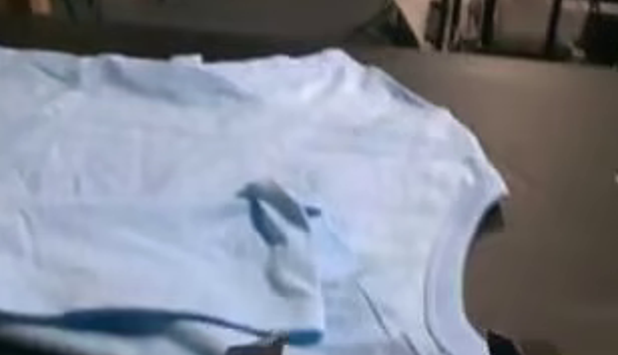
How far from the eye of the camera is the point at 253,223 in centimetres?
31.3

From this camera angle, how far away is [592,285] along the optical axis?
30.0 cm

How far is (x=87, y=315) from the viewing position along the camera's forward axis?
0.266 m

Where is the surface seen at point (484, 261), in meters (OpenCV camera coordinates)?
(0.086, 0.041, 0.315)

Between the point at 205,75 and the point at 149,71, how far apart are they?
41mm

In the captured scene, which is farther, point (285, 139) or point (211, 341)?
point (285, 139)

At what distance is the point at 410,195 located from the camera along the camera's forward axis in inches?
13.94

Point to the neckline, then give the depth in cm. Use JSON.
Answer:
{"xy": [456, 275], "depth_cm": 28.5}

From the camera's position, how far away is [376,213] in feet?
1.097

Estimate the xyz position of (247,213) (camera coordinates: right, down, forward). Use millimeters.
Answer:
(-29, 18, 322)

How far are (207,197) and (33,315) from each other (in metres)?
0.114

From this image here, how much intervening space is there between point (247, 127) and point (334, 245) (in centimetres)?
16.2

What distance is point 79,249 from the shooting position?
11.33 inches

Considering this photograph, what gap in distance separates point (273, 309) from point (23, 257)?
4.26 inches

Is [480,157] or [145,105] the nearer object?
[480,157]

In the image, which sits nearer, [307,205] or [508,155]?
[307,205]

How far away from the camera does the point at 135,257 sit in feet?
0.924

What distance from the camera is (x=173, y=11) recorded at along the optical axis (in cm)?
411.3
